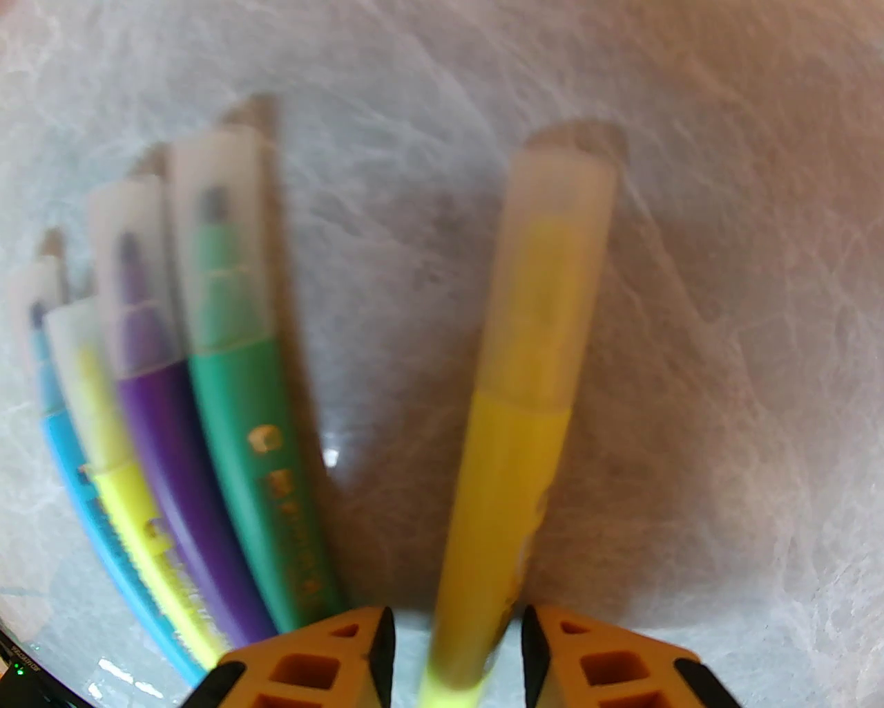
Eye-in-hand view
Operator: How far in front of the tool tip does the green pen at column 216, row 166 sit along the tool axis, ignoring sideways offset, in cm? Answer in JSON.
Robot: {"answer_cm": 2}
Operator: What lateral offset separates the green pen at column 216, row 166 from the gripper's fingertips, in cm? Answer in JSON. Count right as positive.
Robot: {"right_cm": -4}
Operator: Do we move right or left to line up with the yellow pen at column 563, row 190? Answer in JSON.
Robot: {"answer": "right"}
